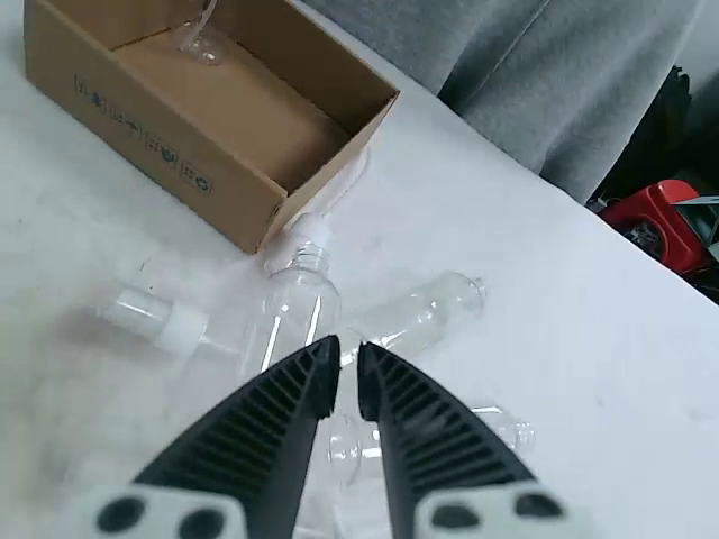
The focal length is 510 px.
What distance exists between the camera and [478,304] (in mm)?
392

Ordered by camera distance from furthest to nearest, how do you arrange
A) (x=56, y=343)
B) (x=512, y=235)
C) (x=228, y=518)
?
(x=512, y=235)
(x=56, y=343)
(x=228, y=518)

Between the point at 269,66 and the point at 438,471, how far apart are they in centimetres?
40.3

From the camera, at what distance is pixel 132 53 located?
14.10 inches

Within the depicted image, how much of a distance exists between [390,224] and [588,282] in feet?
0.713

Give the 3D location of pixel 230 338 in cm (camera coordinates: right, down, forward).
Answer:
(-7.1, 3.5, 26.0)

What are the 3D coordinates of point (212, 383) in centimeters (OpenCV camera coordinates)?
(-7.5, 5.5, 24.5)

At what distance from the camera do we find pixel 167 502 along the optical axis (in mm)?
74

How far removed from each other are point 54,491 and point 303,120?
12.02 inches

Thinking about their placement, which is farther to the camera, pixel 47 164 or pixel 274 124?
pixel 274 124

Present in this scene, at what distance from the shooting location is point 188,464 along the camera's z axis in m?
0.087

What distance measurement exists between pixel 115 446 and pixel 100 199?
0.131 meters

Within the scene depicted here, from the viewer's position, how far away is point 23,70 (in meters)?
0.289

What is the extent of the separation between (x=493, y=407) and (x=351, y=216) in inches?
6.59

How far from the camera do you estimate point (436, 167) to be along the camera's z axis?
18.41 inches

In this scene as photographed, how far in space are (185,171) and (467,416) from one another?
0.221 meters

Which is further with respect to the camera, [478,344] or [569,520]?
[478,344]

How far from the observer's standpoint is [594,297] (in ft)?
1.556

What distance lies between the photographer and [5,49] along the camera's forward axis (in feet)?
0.954

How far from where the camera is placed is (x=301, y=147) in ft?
1.282

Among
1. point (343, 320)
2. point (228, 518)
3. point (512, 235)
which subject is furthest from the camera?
point (512, 235)

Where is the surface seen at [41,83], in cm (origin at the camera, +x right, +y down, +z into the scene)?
(-18.5, -10.5, 28.6)

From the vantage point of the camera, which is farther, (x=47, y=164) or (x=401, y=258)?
(x=401, y=258)
